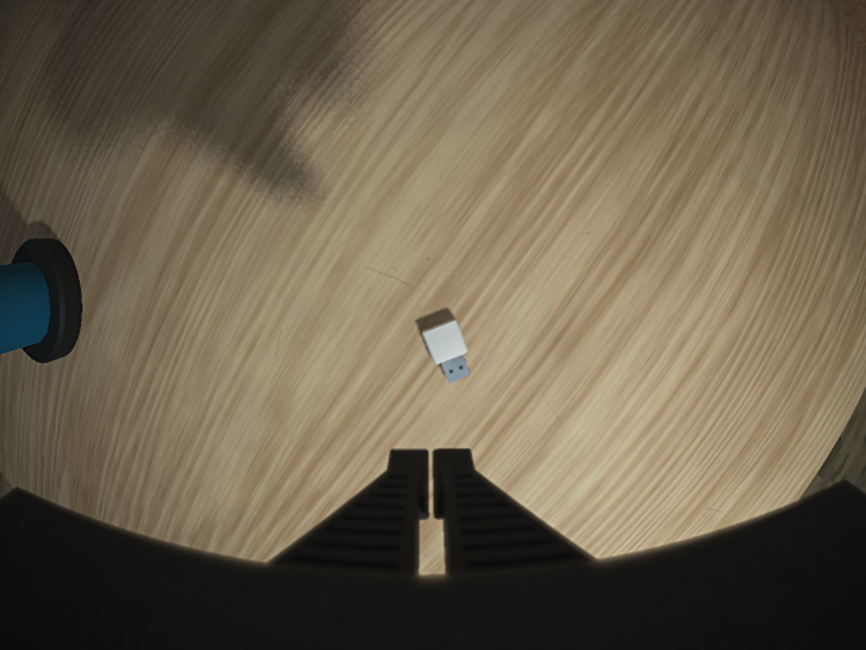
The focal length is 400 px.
How far do I shift left or right to line up with the plug at (448, 350)?
Right by 0.9 centimetres
If the hand keeps moving straight where it points, how far until the fingertips are level with the plug at (448, 350)?
A. 2.1 centimetres
B. 4.4 centimetres
C. 9.2 centimetres
C
In the wrist view, how should the gripper be shifted to sit in line with point (544, 290)?
A. left by 5.8 centimetres and down by 3.3 centimetres
B. right by 5.8 centimetres and down by 3.3 centimetres
C. right by 5.8 centimetres and up by 3.3 centimetres
D. left by 5.8 centimetres and up by 3.3 centimetres
C
What lateral offset separates point (794, 408) from the gripper's fingertips?
A. left by 27.7 centimetres
B. right by 27.7 centimetres
B
Relative to my fingertips, how far to the side is point (347, 140)?
A. left by 4.2 centimetres
B. right by 4.2 centimetres
A
Please estimate how far point (544, 290) lies ahead of the gripper tips along its pointing axis.
A. 9.9 centimetres
B. 6.7 centimetres
C. 4.5 centimetres
A
Point (347, 140) is how far from the camera?
A. 8.3 centimetres
B. 18.1 centimetres
C. 1.7 centimetres
D. 3.8 centimetres
B
Tool frame: the plug at (448, 350)'s up/down offset from the tool axis?
Up by 0.5 centimetres
